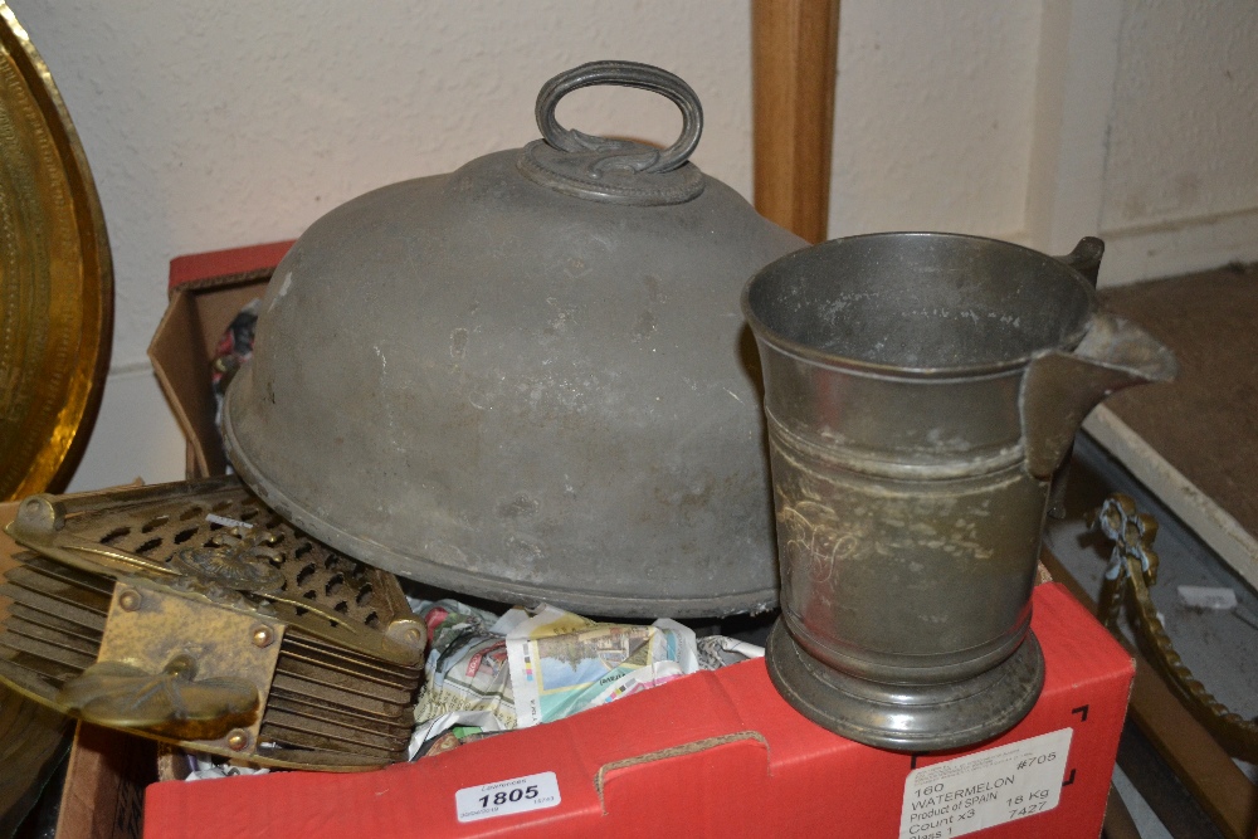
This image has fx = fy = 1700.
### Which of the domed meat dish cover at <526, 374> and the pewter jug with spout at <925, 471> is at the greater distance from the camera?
The domed meat dish cover.

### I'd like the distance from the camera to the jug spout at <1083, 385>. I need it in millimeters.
622 mm.

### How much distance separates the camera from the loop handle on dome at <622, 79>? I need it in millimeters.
797 mm.

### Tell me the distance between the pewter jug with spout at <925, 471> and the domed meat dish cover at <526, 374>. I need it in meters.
0.191 m.

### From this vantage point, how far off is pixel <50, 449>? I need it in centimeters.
105.7 cm.

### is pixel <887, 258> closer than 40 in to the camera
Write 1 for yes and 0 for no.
1

